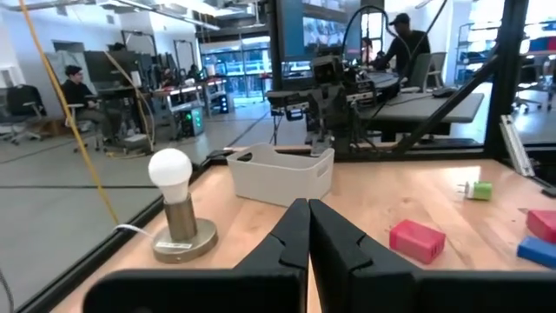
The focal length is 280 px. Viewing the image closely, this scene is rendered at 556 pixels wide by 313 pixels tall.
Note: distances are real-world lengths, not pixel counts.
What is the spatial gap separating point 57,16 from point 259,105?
3.42 meters

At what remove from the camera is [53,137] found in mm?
5412

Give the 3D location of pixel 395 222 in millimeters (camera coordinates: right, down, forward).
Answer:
(189, 103, 459)

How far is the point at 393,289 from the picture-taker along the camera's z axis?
0.04 metres

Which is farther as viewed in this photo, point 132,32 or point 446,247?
point 132,32

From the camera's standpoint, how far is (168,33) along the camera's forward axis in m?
4.92

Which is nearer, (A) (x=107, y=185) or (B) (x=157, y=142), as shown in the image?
(A) (x=107, y=185)

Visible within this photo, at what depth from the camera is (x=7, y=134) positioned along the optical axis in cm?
466.4

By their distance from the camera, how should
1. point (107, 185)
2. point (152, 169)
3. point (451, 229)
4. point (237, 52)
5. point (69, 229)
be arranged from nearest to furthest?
point (152, 169) < point (451, 229) < point (69, 229) < point (107, 185) < point (237, 52)

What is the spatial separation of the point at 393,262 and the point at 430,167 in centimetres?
70.5

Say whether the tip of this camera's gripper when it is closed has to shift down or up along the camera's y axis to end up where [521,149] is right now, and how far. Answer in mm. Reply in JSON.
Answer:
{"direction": "up", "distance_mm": 42}

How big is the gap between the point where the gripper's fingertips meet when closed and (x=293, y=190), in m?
0.39

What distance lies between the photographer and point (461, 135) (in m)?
0.86

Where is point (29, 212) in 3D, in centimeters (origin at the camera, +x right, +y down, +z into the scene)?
(-220.8, 46.7, 244.4)

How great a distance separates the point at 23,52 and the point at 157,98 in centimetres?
249.4

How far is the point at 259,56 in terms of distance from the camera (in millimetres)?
4950

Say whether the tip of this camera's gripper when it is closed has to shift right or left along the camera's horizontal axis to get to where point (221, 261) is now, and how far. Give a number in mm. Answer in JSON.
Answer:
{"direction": "left", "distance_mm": 94}

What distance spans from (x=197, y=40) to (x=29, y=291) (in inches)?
178.14

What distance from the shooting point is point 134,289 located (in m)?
0.04

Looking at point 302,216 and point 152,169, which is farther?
point 152,169

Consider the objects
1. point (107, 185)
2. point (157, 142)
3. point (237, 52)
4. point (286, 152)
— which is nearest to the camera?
point (286, 152)

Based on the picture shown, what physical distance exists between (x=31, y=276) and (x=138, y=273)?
2.24 metres

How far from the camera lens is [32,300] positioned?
332 millimetres

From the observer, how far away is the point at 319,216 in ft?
0.29

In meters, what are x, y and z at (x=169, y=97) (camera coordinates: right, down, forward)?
(-1.711, -0.953, 4.342)

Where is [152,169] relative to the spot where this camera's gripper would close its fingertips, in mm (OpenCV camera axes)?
(-186, -6, 275)

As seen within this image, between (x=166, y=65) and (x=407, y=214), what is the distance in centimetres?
493.3
